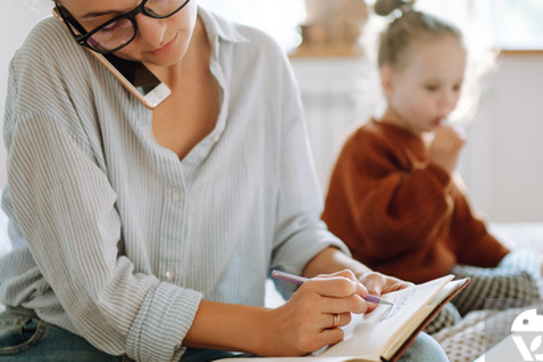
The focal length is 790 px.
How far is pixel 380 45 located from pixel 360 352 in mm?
1256

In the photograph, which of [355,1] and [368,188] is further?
[355,1]

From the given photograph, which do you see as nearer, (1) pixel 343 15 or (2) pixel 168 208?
(2) pixel 168 208

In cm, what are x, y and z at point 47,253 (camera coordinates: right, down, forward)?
(-25, 8, 87)

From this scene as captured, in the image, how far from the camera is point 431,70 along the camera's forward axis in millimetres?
1711

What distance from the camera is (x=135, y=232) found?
0.94m

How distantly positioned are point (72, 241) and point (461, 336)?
2.02ft

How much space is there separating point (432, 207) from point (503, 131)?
1498 millimetres

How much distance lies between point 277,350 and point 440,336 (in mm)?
482

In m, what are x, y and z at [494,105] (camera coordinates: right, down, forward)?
(0.82, -0.28, 2.90)

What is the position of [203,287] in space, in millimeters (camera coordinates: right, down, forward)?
(-86, 134, 1008)

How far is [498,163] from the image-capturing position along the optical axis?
2.93 m

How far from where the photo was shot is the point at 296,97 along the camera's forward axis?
1.14 meters

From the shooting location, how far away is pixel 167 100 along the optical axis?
40.7 inches

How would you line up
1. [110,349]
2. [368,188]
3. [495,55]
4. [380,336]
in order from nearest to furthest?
[380,336]
[110,349]
[368,188]
[495,55]

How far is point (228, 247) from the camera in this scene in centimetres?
103

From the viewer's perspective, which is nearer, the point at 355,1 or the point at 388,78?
the point at 388,78

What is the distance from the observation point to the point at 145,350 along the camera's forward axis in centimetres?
83

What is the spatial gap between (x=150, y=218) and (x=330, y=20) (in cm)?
219

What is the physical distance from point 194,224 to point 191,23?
0.82ft

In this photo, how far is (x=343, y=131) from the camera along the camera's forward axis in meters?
3.11

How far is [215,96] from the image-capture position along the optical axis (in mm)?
1075

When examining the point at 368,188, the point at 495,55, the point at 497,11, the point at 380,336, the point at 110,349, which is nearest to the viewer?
the point at 380,336
